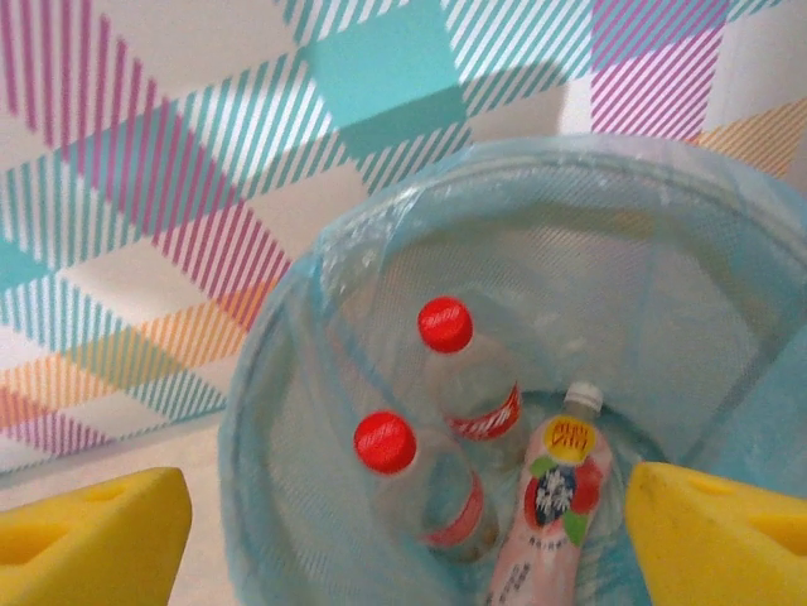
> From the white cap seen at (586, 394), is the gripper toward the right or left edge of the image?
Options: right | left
left
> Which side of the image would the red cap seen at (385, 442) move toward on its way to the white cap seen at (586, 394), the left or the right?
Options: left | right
right
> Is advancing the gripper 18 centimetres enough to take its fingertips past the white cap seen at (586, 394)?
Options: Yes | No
No
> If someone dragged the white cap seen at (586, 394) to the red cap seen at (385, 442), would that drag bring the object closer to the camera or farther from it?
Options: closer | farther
closer
